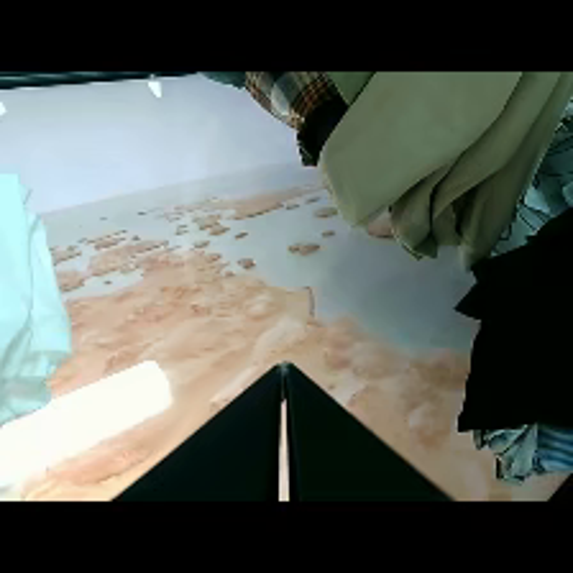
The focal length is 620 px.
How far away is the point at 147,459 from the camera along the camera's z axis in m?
0.681

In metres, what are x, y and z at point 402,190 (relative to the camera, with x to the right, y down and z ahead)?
(0.199, -0.156, 0.903)

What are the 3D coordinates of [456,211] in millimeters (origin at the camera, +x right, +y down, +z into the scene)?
(332, -150, 1078)

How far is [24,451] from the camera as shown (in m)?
0.638

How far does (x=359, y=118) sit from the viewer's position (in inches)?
34.40

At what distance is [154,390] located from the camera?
749mm

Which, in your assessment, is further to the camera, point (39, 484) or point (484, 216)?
point (484, 216)

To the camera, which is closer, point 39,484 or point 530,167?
point 39,484

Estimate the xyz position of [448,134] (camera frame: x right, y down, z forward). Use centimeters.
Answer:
(24.5, -21.9, 82.8)

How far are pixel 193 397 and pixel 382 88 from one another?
48.0 centimetres

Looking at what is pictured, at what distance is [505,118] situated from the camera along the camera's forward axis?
2.743 ft

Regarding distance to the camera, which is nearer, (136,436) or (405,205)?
(136,436)

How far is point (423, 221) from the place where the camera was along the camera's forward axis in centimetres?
102.9

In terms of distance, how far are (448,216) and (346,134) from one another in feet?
0.925

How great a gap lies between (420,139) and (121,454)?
560 millimetres

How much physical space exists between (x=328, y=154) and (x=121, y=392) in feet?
1.573

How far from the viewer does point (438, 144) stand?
2.757 ft

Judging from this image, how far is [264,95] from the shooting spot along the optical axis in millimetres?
998

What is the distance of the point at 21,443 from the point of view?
64.2cm

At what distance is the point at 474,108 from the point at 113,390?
1.914 ft

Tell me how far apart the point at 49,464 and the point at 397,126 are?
0.607m
